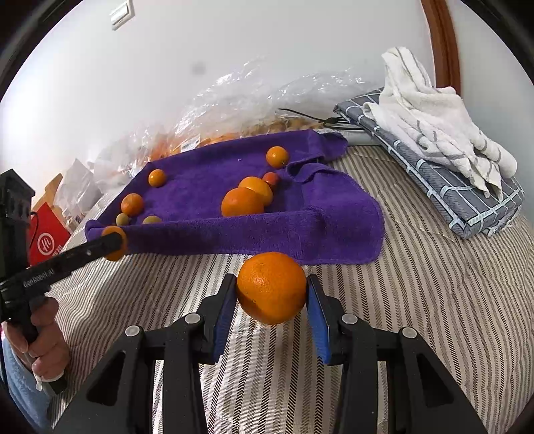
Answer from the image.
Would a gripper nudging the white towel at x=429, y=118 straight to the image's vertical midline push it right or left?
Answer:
Left
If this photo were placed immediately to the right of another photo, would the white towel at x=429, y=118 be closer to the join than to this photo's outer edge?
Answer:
No
